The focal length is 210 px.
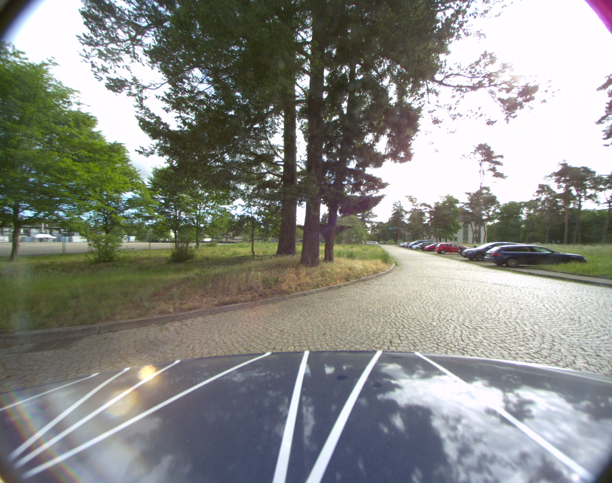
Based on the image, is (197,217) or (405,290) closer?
(405,290)

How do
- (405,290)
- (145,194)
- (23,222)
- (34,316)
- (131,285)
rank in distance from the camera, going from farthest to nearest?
(145,194)
(23,222)
(405,290)
(131,285)
(34,316)

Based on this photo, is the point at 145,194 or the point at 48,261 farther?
the point at 145,194

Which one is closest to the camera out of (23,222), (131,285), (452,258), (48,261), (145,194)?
(131,285)

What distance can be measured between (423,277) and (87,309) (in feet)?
38.8

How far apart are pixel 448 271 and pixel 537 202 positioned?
9521cm

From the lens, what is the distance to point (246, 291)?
5.97 m

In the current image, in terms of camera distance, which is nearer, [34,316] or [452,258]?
[34,316]

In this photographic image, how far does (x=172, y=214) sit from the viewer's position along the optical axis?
2643cm

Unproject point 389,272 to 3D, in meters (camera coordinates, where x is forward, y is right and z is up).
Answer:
(11.67, 4.49, -1.57)

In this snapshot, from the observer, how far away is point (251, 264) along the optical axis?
32.8 feet

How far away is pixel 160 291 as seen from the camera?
20.0ft

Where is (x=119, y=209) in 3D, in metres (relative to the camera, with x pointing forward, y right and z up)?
(20.26, -17.72, 3.25)

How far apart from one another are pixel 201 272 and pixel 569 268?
61.2 feet

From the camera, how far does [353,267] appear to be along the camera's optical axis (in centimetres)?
1021

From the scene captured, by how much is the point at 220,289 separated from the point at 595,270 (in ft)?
54.8

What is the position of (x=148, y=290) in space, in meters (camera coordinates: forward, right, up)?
(5.95, -4.40, -1.30)

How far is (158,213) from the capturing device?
74.4 feet

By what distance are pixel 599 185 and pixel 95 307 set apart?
8069cm

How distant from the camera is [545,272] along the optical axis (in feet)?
39.1

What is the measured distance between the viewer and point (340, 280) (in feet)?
26.8

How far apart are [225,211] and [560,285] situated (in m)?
30.0

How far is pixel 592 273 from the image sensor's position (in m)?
10.2
